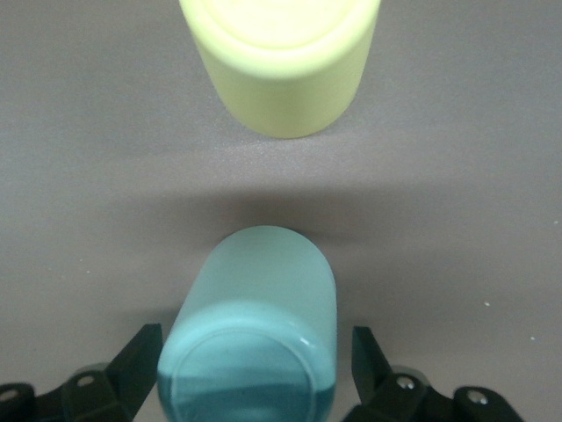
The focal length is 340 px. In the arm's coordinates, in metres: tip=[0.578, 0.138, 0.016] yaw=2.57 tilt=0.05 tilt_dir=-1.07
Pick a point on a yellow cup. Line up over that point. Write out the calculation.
Yellow cup: pixel (281, 71)
Going straight down, the gripper lands at: (264, 318)
Offset right in the image: about 0.013 m
Offset up in the image: about 0.105 m
Image right, in the arm's axes = (cos(yaw), sin(yaw)) = (cos(2.57), sin(2.57)) = (-0.841, 0.541)
Image up, in the arm's axes = (-sin(yaw), cos(yaw)) = (-0.541, -0.841)
Move = offset right * image right + offset up * image up = 0.013 * (-0.841, 0.541) + 0.105 * (-0.541, -0.841) = (-0.068, -0.081) m
Goal = tip + move = (0.578, 0.138) + (-0.068, -0.081) = (0.510, 0.057) m
Length of the move = sqrt((-0.068)^2 + (-0.081)^2) = 0.106 m
Lined up before moving (within 0.02 m)? 0.106 >= 0.02, so no
